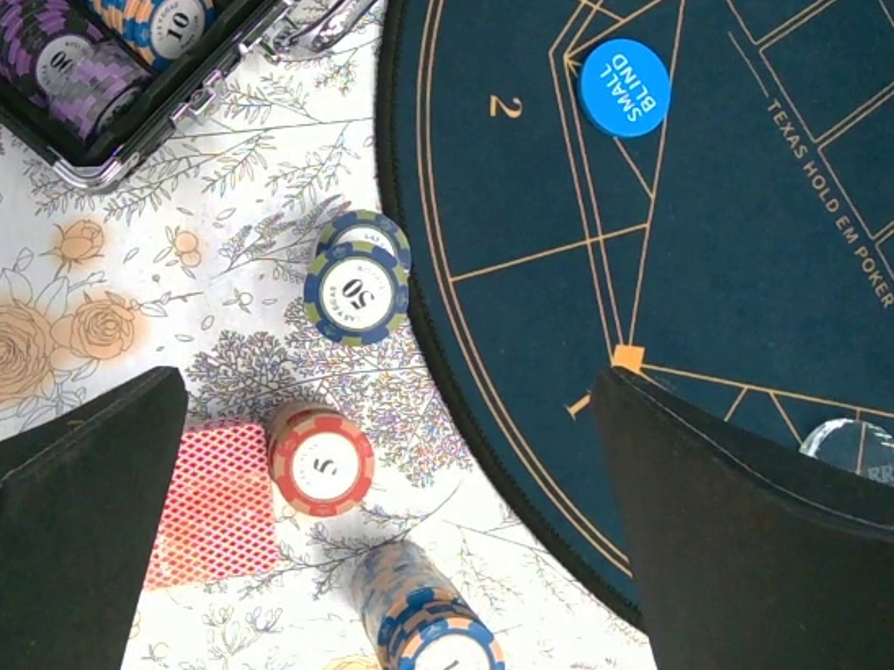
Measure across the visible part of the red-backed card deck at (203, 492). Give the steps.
Real span ~ 6.3 cm
Endpoints: (196, 431), (213, 580)
Apparent span = sqrt((213 - 196)**2 + (580 - 431)**2) = 150 px
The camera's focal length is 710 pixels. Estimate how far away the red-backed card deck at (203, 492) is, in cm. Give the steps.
Depth = focal length * real span / apparent span = 710 * 6.3 / 150 = 29.8 cm
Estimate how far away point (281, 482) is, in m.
0.275
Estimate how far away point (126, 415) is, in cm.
11.4
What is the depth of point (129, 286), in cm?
31.1
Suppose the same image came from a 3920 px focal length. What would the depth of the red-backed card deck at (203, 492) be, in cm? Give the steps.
Depth = focal length * real span / apparent span = 3920 * 6.3 / 150 = 164.6 cm
